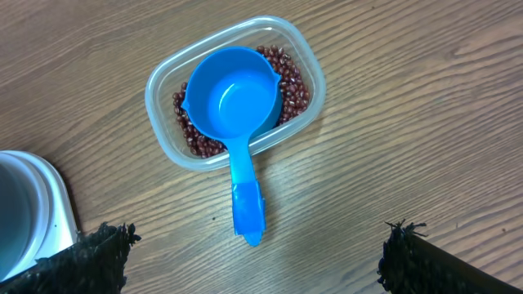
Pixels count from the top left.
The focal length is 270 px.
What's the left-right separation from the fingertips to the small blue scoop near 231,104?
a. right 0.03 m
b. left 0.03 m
b.
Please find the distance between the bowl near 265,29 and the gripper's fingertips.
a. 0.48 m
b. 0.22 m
b.
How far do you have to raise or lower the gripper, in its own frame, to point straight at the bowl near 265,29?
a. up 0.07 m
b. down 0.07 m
a.
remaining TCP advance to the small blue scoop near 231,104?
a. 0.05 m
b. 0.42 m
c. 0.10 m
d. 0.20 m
d.
